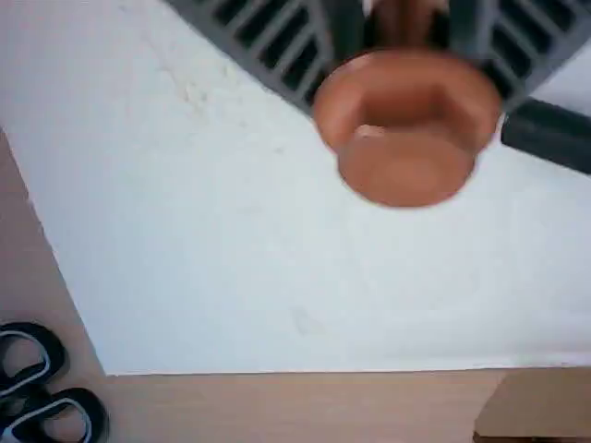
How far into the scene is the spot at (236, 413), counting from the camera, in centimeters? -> Approx. 26.5 centimeters.
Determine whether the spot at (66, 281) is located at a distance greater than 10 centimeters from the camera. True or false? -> True.
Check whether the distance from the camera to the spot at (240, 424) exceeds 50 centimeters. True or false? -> False.
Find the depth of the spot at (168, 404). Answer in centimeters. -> Approx. 26.3 centimeters.
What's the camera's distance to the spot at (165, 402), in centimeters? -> Approx. 26.3 centimeters.
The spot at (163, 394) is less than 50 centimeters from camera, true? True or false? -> True.
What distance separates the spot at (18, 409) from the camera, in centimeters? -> Approx. 23.2 centimeters.
